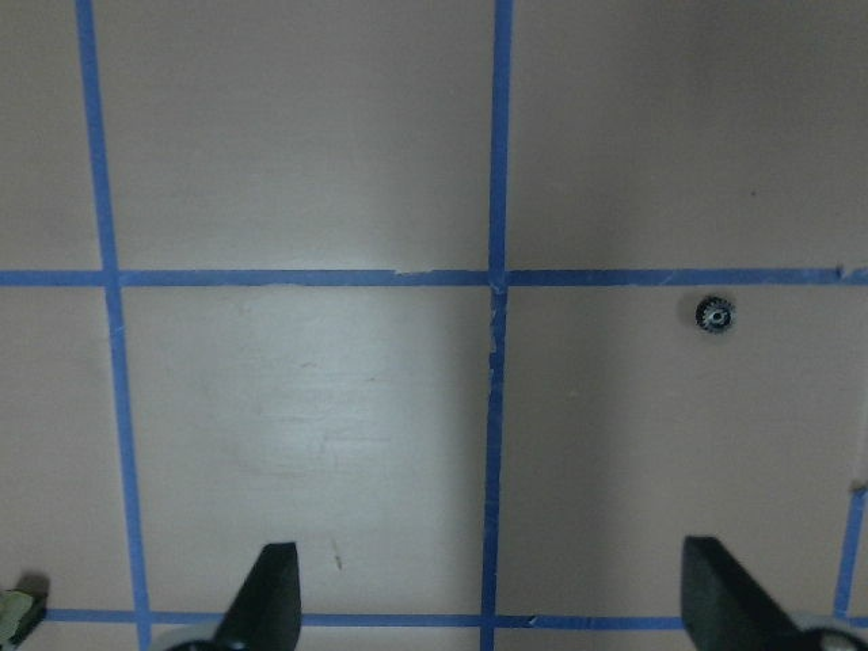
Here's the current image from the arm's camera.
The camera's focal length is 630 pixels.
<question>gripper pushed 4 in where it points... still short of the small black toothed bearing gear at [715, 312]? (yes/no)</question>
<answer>Yes</answer>
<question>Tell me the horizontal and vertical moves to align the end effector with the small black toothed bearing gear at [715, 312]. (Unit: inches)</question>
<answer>6.1 in to the right, then 1.6 in up</answer>
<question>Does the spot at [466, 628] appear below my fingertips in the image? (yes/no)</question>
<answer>Yes</answer>
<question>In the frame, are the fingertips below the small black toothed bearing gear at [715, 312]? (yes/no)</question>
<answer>Yes</answer>
